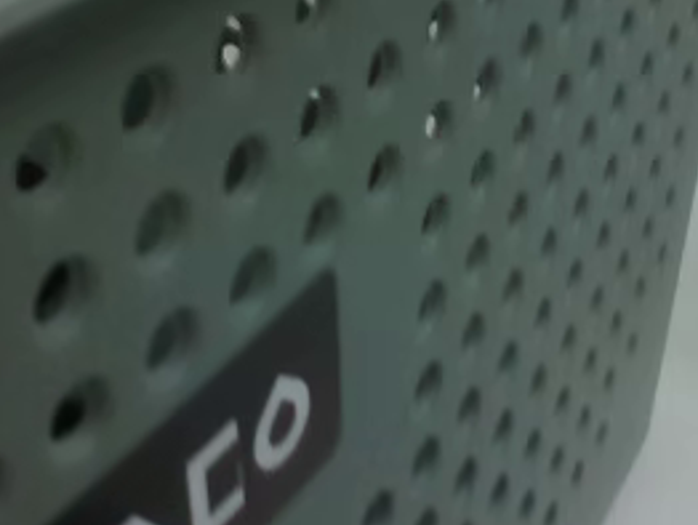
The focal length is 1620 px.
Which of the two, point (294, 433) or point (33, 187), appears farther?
point (294, 433)

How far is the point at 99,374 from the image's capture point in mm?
114

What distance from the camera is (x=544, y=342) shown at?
0.200 m

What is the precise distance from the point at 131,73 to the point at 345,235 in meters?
0.038

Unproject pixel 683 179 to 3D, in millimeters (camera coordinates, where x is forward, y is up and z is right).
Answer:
(245, 13, 50)

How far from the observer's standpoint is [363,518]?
163mm

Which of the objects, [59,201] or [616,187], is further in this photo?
[616,187]

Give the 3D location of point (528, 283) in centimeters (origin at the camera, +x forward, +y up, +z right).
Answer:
(18.6, -0.2, 2.1)

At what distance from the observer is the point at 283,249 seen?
13.1cm

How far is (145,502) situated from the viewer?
0.124 metres

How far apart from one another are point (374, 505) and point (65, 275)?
6.3cm

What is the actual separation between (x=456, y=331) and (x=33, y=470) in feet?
0.224

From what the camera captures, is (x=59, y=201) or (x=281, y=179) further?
(x=281, y=179)

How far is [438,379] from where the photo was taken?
0.560 feet

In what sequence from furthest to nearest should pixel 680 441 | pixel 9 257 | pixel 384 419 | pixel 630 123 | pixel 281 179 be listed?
pixel 680 441, pixel 630 123, pixel 384 419, pixel 281 179, pixel 9 257

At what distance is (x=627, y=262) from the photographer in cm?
22.6

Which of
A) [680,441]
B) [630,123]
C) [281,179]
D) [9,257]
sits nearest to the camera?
[9,257]

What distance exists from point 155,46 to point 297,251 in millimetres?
31

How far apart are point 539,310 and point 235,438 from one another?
0.238 ft

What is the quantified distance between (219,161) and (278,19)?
1.2 centimetres

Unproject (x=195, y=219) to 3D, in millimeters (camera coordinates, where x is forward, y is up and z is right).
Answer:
(119, 3, -11)

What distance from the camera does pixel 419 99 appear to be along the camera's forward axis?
0.477 feet

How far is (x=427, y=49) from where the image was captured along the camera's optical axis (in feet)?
0.472
